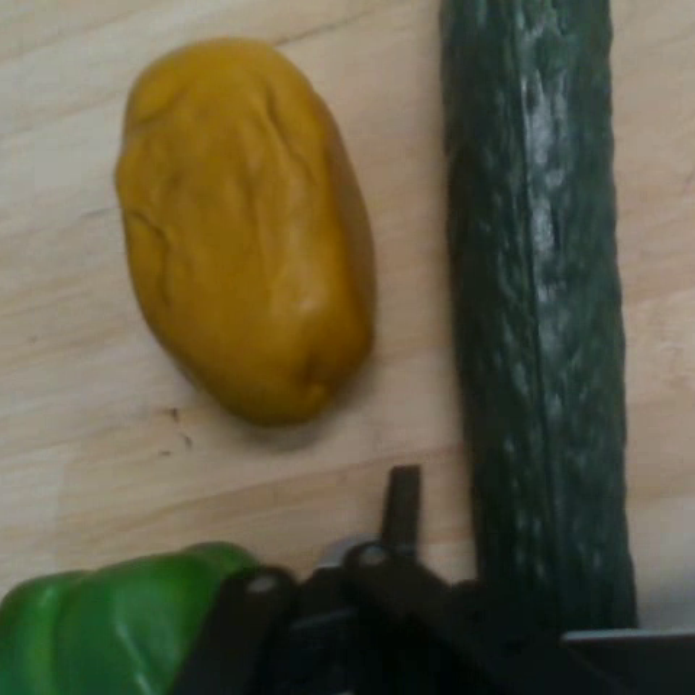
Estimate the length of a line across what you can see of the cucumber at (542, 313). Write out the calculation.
True span ≈ 3.7 cm
Edge pixels: (455, 317), (620, 310)
Span in the image = √((620 − 455)² + (317 − 310)²) = 165 px
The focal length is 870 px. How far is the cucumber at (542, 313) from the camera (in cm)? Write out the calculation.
Distance from the camera = focal length × true span / span in the image = 870 × 3.7 / 165 = 19.5 cm
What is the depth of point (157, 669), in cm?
17.4
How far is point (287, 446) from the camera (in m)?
0.236
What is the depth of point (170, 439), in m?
0.244
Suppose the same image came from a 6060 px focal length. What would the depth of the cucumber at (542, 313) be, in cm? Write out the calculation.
Distance from the camera = focal length × true span / span in the image = 6060 × 3.7 / 165 = 135.9 cm
